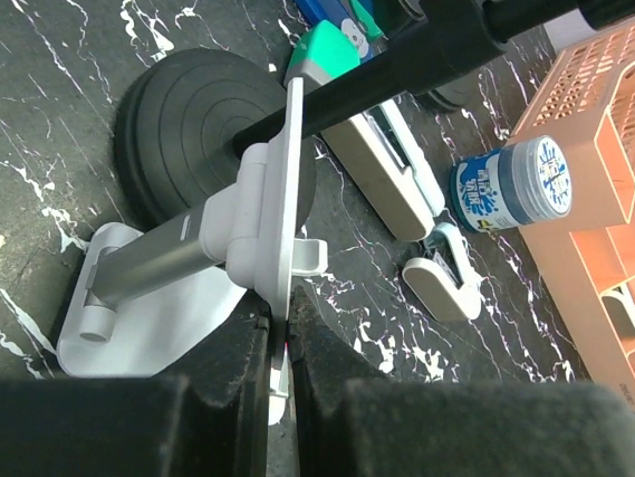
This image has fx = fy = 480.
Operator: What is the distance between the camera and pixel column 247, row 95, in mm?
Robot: It's about 244 millimeters away.
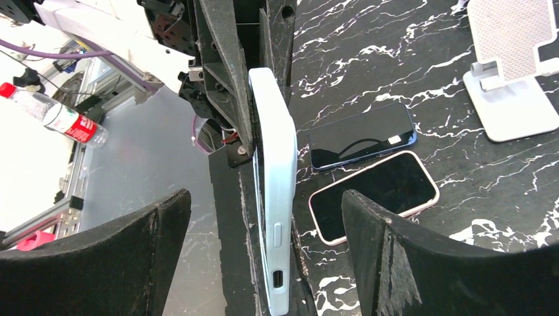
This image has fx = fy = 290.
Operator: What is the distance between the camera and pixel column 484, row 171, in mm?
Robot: It's about 323 millimeters away.
